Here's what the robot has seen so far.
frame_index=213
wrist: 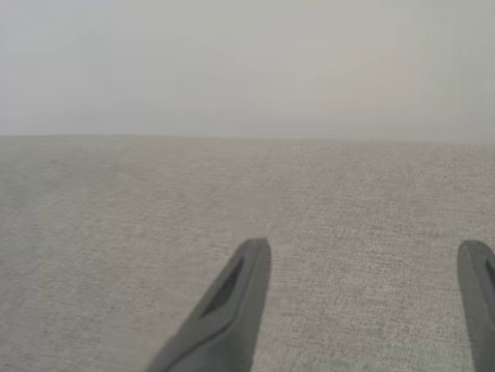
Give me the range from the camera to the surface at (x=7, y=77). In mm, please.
679 millimetres
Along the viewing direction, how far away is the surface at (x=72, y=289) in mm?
247 millimetres
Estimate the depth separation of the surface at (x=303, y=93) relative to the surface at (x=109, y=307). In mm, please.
275 millimetres
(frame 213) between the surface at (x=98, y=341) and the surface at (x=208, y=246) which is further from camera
The surface at (x=208, y=246)
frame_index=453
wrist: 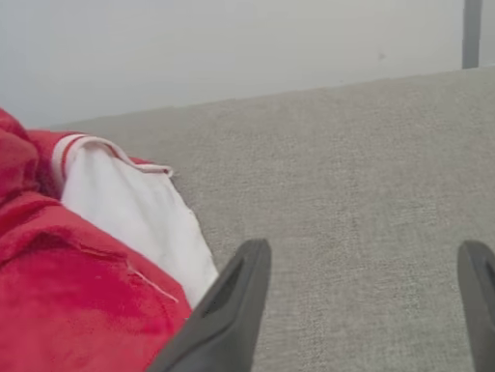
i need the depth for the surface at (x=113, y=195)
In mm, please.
234 millimetres
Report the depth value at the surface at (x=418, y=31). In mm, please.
527 millimetres
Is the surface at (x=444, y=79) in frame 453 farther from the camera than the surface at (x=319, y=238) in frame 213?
Yes
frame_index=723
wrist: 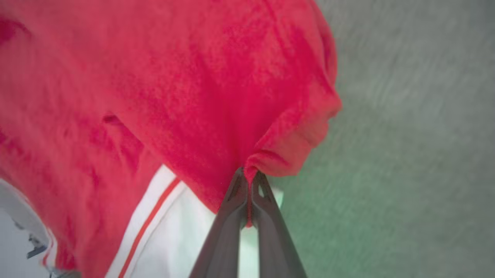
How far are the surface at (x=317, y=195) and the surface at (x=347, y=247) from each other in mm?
33 millimetres
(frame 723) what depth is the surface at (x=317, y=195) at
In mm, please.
100 millimetres
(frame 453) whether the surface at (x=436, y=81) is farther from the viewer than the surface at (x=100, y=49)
No
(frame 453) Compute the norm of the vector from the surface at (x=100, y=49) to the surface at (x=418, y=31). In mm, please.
365 millimetres
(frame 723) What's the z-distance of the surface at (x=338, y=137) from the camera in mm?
95 millimetres
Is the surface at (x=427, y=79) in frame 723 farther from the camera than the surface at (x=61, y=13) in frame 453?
No
